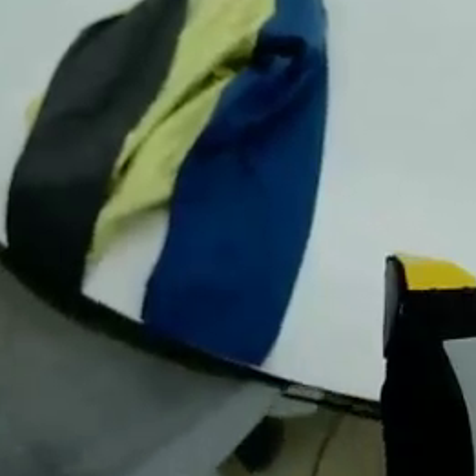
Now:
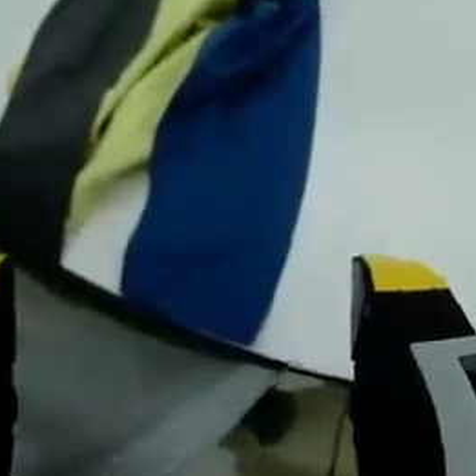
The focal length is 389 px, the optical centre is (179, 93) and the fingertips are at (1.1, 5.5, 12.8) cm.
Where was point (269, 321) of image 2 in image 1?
[278, 344]
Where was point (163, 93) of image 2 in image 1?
[183, 140]
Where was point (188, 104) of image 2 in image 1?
[207, 151]
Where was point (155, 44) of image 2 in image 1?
[175, 91]
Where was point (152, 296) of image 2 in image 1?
[171, 324]
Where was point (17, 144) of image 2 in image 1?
[39, 180]
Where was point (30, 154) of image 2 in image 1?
[52, 188]
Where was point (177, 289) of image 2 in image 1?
[195, 317]
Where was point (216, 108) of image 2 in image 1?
[232, 155]
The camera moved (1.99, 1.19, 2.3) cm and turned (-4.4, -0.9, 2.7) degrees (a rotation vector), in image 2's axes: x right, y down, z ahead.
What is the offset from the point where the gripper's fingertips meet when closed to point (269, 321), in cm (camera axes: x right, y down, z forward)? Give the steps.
Match in image 1: (278, 344)
Lens distortion: too large to triangulate
Depth ≈ 16.9 cm
Right of the camera ≈ 4.5 cm
Down from the camera ≈ 11.6 cm
From the fingertips = (right, down, depth) - fingertips = (4.5, 11.6, 16.9) - (1.1, 5.5, 12.8) = (3.4, 6.1, 4.1) cm
Would the fingertips close on that exact spot? no
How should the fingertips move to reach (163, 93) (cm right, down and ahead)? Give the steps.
Match in image 1: (183, 140)
Lens distortion: small
With the camera's turn undone = (183, 140) rotated by (4.4, 0.9, -2.7) degrees = (191, 110)
Disparity in x = 191 - 163 = 28 px
Pixels from centre = 191 - 179 = 12 px
Depth = (focal length * move right - pixels from centre * move ahead) / disparity = (389 * 1.99 - 12 * 2.3) / 28 = (774.11 - 27.6) / 28 = 746.51 / 28 = 26.7 cm
Right of the camera = (x - centre x) * depth / focal length = (163 - 179) * 26.7 / 389 = -1.1 cm
Down from the camera = (y - centre y) * depth / focal length = (93 - 93) * 26.7 / 389 = 0.0 cm
From the fingertips = (right, down, depth) - fingertips = (-1.1, 0.0, 26.7) - (1.1, 5.5, 12.8) = (-2.2, -5.5, 13.9) cm
Would the fingertips close on that exact spot? no
